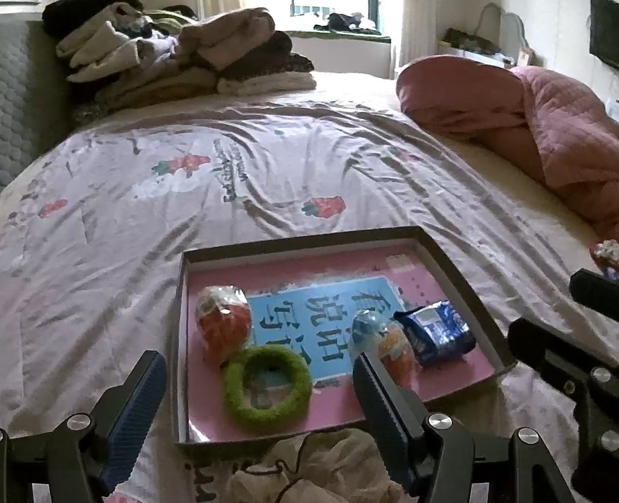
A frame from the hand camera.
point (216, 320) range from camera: 26.0 cm
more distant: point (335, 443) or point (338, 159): point (338, 159)
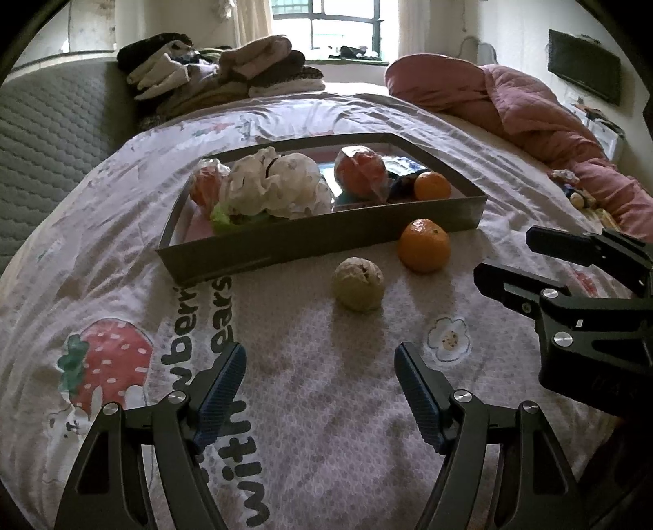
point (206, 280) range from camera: 18.5 cm
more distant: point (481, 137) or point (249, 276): point (481, 137)
